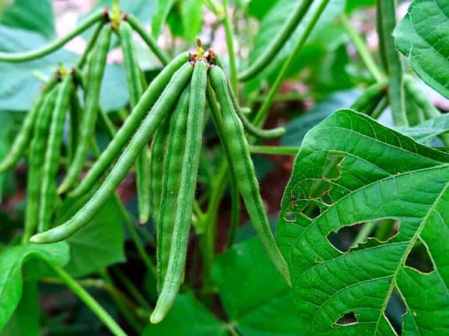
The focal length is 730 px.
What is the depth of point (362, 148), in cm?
26.9
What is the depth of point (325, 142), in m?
0.270
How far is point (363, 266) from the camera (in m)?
0.262
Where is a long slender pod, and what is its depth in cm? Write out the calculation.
Location: (185, 192)
Edge pixels: (159, 321), (203, 60)
Apparent span = √((203 - 159)² + (321 - 60)²) = 265 px
Physical span ≈ 9.8 cm
Depth = focal length × physical span / apparent span = 730 × 9.8 / 265 = 27.0 cm
